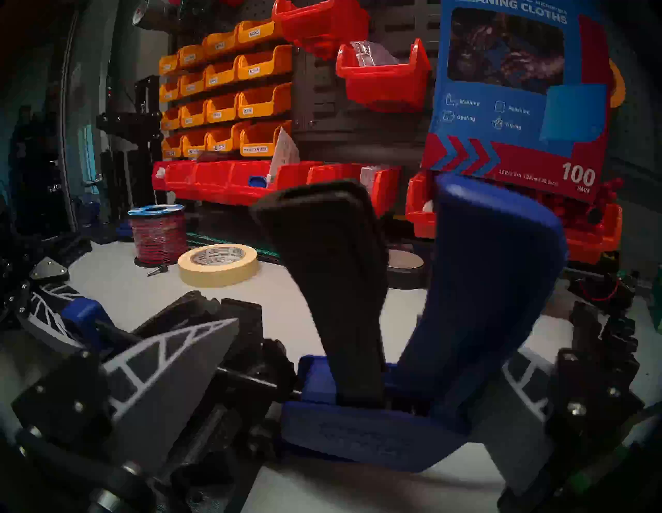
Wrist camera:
[request] does the camera sit more than 10 inches from the surface at (254, 178)
[reply] Yes.
[request] The surface at (403, 337) vs the surface at (137, 396): is the first one nearer the camera?
[reply] No.
[request] Give the 3D distance separating the surface at (137, 396) and the surface at (217, 402). Answer in a sentence.
[reply] I get 3.3 inches.
